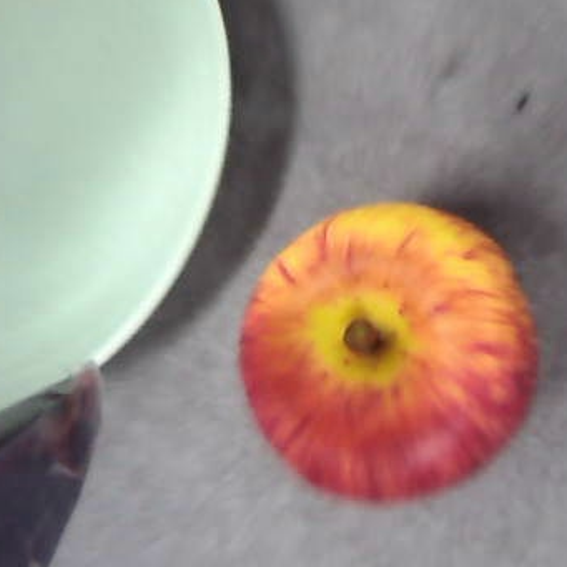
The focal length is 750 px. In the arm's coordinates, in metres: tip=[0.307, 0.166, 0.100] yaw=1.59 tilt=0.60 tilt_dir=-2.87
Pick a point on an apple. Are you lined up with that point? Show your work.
Apple: pixel (388, 346)
Where the gripper would land if lowered straight down: (382, 392)
Offset right in the image ≈ 0.001 m
Offset up in the image ≈ 0.010 m
Image right, in the arm's axes = (cos(yaw), sin(yaw)) = (cos(1.59), sin(1.59)) = (-0.019, 1.000)
Image up, in the arm's axes = (-sin(yaw), cos(yaw)) = (-1.000, -0.019)
Move = offset right · image right + offset up · image up = 0.001 · (-0.019, 1.000) + 0.010 · (-1.000, -0.019) = (-0.010, 0.001) m
Goal = tip + move = (0.307, 0.166) + (-0.010, 0.001) = (0.297, 0.167) m
Distance to move = √((-0.010)² + 0.001²) = 0.010 m
Lined up (within 0.02 m)? 0.010 < 0.02, so yes
